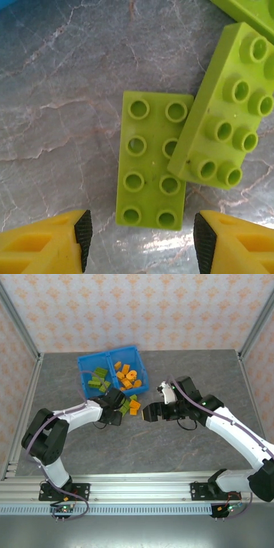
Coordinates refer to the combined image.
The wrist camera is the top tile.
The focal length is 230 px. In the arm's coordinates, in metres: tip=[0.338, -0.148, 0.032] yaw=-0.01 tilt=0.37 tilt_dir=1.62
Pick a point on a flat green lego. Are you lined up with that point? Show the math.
Flat green lego: at (151, 160)
Where the gripper would land: (143, 211)
Gap right in the picture: about 0.004 m
Gap up in the picture: about 0.024 m
Picture right, in the arm's axes = (cos(yaw), sin(yaw)) = (cos(-0.01), sin(-0.01)) = (1.000, -0.010)
Picture up, in the arm's axes = (-sin(yaw), cos(yaw)) = (0.010, 1.000)
Move = gap right * picture right + gap up * picture up = 0.004 * (1.000, -0.010) + 0.024 * (0.010, 1.000) = (0.004, 0.024) m
Target = tip + move = (0.338, -0.148) + (0.004, 0.024) = (0.342, -0.124) m
Length of the move = sqrt(0.004^2 + 0.024^2) = 0.024 m
Lined up (within 0.02 m)? 0.024 >= 0.02, so no
